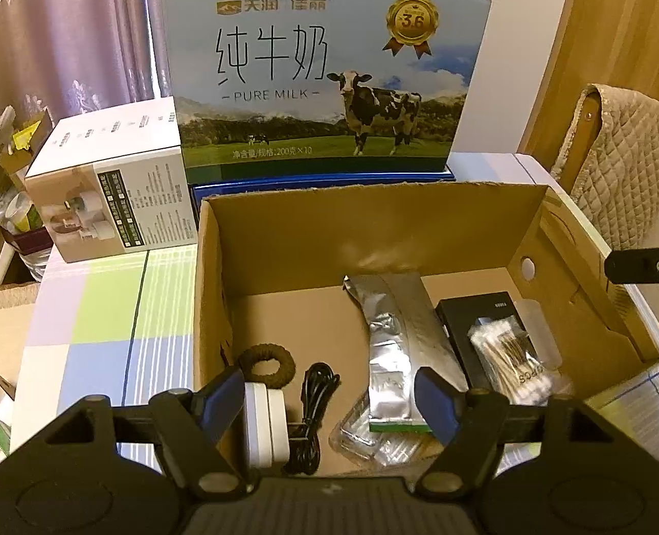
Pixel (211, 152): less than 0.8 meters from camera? Yes
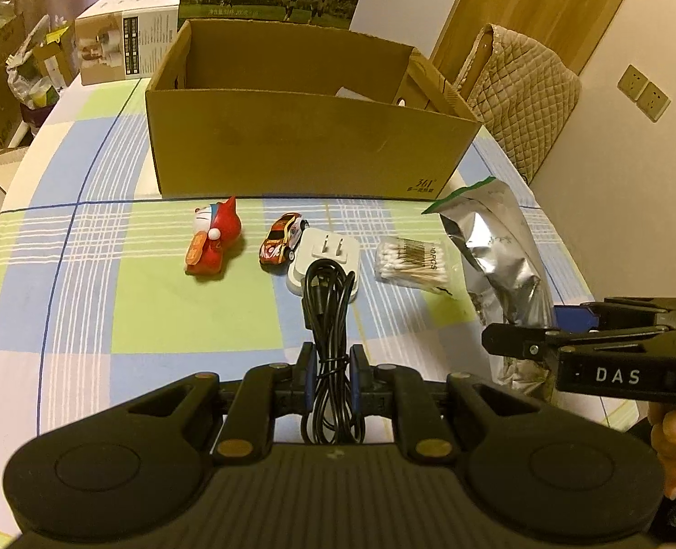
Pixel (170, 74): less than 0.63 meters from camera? Yes
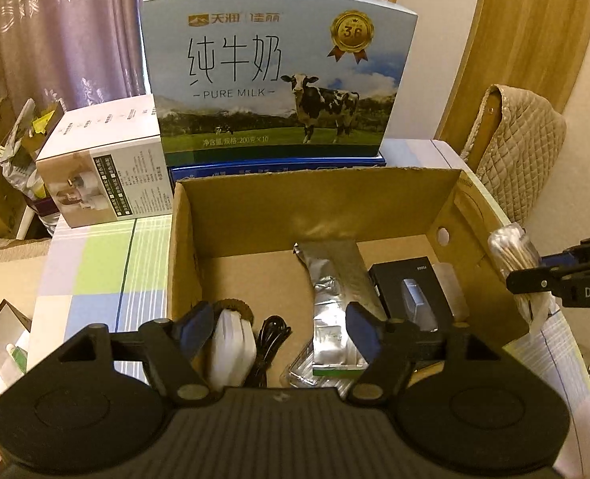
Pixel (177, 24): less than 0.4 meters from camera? Yes
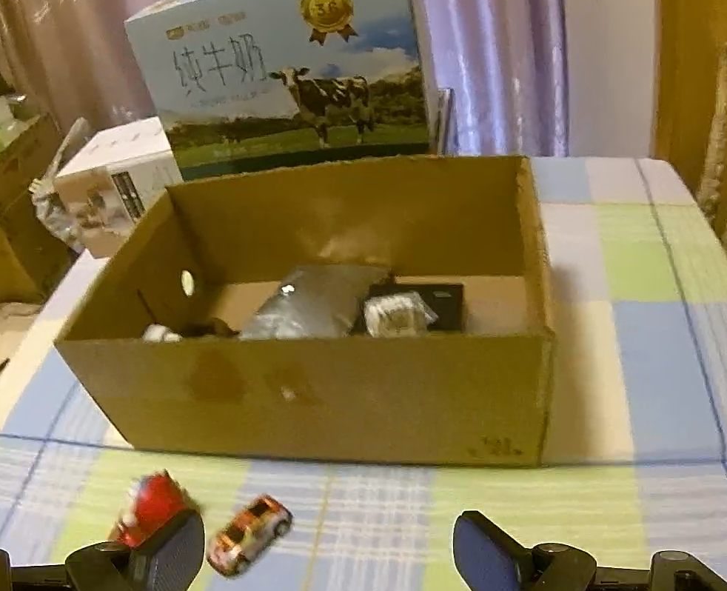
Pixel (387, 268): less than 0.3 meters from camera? No
